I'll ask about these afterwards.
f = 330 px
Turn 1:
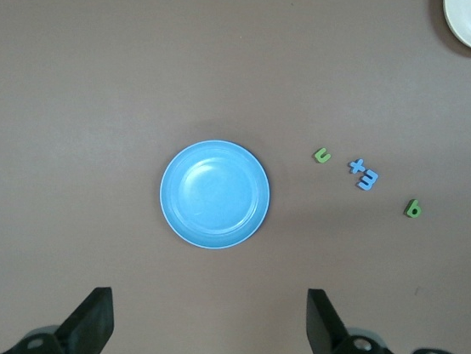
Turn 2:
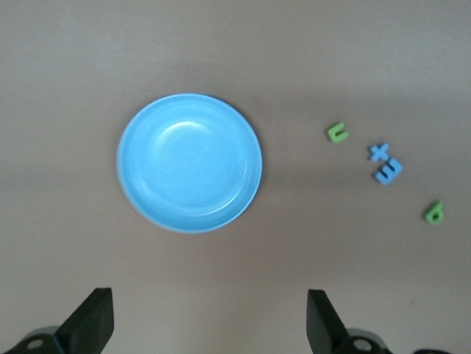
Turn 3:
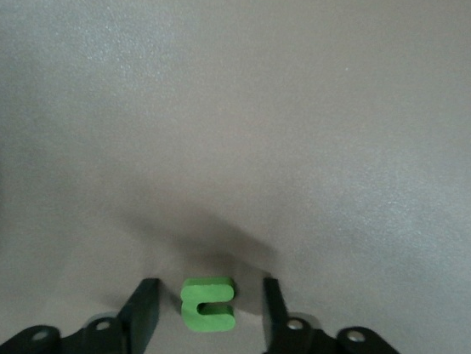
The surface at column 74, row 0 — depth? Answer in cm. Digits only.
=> 13.4
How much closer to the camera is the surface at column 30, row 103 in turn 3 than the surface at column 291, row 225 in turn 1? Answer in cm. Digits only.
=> 49.6
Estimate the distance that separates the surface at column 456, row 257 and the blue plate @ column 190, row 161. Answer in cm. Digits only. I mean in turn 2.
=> 46.2
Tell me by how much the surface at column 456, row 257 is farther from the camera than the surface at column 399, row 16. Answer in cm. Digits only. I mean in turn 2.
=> 10.6
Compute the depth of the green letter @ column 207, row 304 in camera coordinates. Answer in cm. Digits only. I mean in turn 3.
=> 15.3
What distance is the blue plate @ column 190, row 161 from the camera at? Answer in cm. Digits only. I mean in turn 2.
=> 47.8
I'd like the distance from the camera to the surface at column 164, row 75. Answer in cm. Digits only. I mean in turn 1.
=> 60.4
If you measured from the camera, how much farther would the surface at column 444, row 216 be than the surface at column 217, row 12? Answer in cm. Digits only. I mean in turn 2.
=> 9.5
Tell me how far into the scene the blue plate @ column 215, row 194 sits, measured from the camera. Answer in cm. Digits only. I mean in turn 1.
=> 62.1
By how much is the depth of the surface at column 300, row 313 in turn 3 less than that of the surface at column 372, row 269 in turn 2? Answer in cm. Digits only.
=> 39.3
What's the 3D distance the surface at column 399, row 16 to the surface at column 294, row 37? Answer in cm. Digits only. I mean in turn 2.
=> 13.9
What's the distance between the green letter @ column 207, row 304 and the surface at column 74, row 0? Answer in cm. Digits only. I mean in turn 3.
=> 14.4
